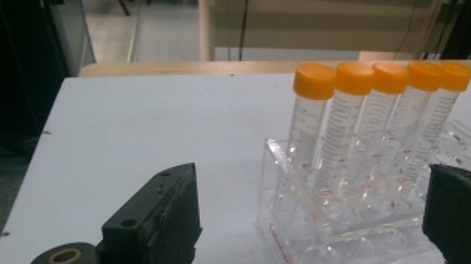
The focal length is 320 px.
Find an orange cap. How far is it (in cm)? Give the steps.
Position in the image: (315, 78)
Opposite edges: (294, 81), (334, 81)
Size in pixels = 334 - 294 = 40 px
Actual size ≈ 2.0 cm
Distance = focal length · actual size / size in pixels = 320 · 2.0 / 40 = 16.0 cm
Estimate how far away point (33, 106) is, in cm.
122.7
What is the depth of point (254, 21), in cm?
150.0
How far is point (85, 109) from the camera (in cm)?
33.1
